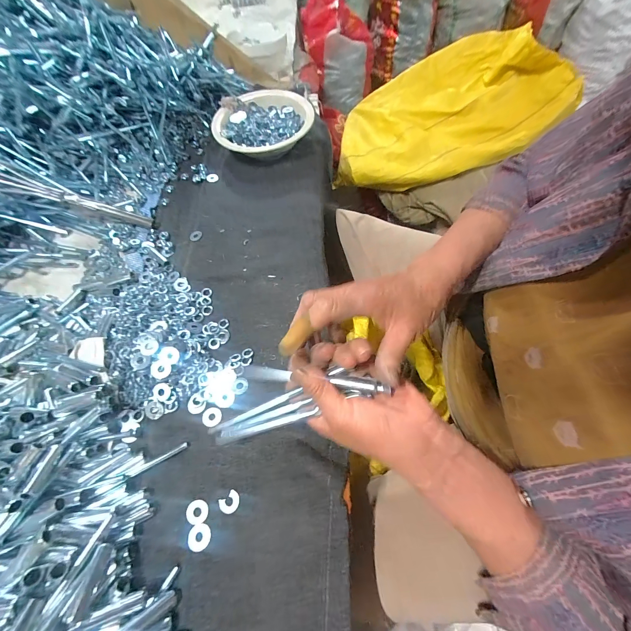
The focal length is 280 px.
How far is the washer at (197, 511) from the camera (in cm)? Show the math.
Opposite edges: (197, 499), (197, 524)
Physical size ~ 2.3 cm
Apparent size = 524 - 499 = 25 px
Distance from the camera = focal length * physical size / apparent size = 280 * 2.3 / 25 = 25.8 cm
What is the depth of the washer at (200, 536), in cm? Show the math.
Opposite edges: (199, 523), (199, 552)
Physical size ~ 2.5 cm
Apparent size = 552 - 523 = 29 px
Distance from the camera = focal length * physical size / apparent size = 280 * 2.5 / 29 = 24.1 cm
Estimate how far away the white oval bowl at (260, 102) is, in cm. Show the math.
Opposite edges: (210, 124), (313, 124)
Physical size ~ 18.0 cm
Apparent size = 313 - 210 = 103 px
Distance from the camera = focal length * physical size / apparent size = 280 * 18.0 / 103 = 48.9 cm
